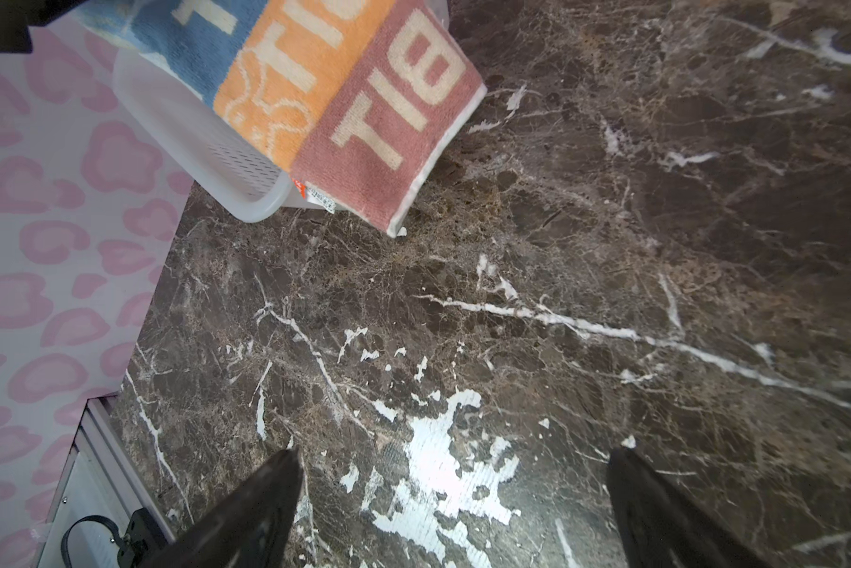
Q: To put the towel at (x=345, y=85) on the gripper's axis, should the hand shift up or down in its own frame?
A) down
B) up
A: B) up
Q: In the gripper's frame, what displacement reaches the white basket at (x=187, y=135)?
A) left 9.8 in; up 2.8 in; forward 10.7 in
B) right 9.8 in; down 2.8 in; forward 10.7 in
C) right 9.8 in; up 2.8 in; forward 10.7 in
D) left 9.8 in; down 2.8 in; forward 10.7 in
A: A) left 9.8 in; up 2.8 in; forward 10.7 in
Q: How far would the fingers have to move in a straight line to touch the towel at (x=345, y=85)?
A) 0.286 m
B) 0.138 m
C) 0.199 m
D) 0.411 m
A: C) 0.199 m
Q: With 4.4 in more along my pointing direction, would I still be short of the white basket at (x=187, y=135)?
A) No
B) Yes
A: B) Yes
